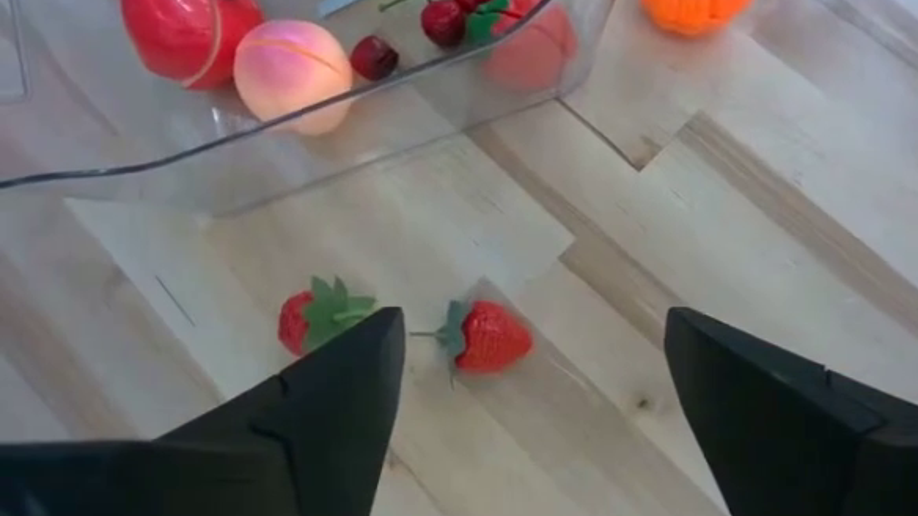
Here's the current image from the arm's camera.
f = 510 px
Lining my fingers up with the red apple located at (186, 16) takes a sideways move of 0.153 meters left.
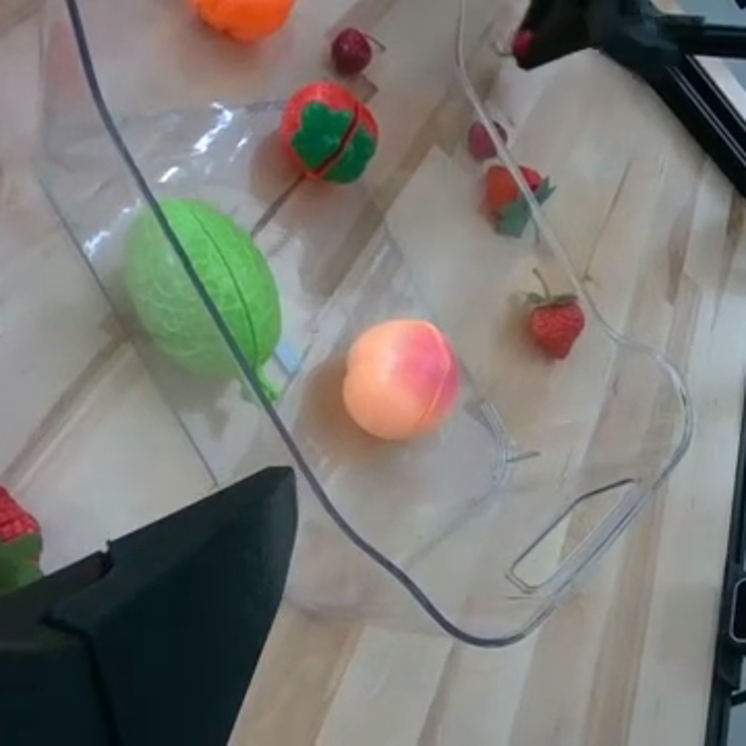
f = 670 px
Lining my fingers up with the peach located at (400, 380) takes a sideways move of 0.041 meters left.
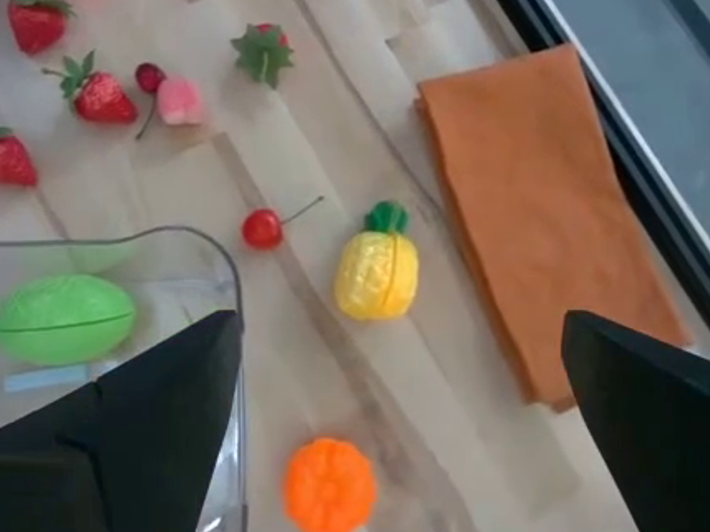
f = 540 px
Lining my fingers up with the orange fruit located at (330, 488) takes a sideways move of 0.031 meters left.
